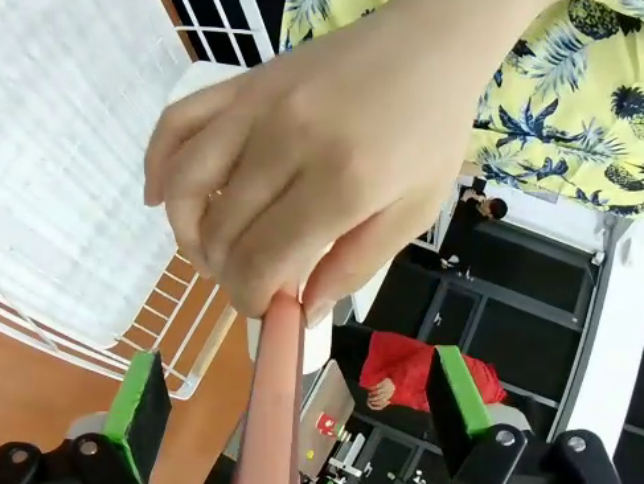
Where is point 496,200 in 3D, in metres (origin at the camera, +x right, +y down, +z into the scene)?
(1.969, -0.457, 5.158)

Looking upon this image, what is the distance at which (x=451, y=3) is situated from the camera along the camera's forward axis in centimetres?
17.5

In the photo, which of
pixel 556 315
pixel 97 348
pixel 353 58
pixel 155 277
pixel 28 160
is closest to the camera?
pixel 353 58

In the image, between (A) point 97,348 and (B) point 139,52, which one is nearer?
(B) point 139,52

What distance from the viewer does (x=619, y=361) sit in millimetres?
3899

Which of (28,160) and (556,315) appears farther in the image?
(556,315)

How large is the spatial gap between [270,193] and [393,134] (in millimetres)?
51

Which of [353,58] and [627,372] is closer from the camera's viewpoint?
[353,58]

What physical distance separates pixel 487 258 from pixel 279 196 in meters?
5.452

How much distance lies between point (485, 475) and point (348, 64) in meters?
0.144

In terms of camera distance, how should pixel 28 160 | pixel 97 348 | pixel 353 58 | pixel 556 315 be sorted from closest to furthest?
pixel 353 58 < pixel 28 160 < pixel 97 348 < pixel 556 315

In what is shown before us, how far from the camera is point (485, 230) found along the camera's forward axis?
546.1 centimetres

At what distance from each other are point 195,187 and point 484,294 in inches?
206.57

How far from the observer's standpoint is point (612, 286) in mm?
4307

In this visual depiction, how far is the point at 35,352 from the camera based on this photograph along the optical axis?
429 millimetres

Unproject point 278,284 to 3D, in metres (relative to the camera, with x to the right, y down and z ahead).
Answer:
(-0.016, 0.016, 0.178)

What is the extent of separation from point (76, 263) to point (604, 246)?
18.489 feet

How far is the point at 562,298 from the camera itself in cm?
479.3

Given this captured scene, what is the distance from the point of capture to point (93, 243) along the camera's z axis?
46.7cm

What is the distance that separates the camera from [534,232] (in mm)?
5289

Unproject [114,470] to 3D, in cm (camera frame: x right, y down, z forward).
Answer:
(-4.0, 4.5, 8.0)

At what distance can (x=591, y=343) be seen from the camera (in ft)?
13.547

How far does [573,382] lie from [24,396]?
4.782 meters
